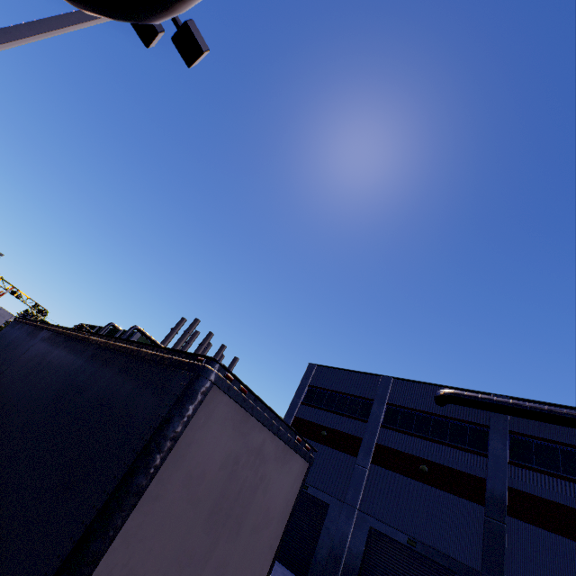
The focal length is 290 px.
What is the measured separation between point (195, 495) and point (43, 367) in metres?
5.22

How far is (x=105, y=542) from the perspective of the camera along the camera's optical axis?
236 centimetres

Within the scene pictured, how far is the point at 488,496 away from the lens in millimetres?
16656

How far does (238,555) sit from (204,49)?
938 centimetres

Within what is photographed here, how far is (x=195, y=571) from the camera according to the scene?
294 centimetres

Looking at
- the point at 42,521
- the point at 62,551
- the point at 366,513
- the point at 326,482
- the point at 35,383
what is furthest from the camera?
the point at 326,482

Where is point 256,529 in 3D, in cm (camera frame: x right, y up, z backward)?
(-39, -300, -357)

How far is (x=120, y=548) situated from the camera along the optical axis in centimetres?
243

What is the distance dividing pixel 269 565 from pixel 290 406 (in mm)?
25501

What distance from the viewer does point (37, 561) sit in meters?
2.42

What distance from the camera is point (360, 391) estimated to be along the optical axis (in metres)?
25.6

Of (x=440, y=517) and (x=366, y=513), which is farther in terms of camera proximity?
(x=366, y=513)

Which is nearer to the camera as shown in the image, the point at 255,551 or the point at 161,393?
the point at 161,393

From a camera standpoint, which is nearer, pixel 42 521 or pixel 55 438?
pixel 42 521

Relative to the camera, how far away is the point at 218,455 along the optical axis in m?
3.19

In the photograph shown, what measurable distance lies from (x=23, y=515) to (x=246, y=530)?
2.32 metres

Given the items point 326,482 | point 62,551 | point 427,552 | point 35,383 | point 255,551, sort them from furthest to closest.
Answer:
point 326,482 > point 427,552 > point 35,383 > point 255,551 > point 62,551

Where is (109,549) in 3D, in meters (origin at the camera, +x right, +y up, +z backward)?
(-1.47, -2.15, -2.37)

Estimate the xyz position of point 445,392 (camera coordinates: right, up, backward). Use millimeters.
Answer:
(11341, -7571, -20797)

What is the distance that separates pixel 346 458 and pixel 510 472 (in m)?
10.3

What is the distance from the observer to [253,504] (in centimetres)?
354

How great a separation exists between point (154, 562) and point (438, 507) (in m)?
21.2

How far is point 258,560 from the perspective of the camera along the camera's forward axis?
3.58 meters
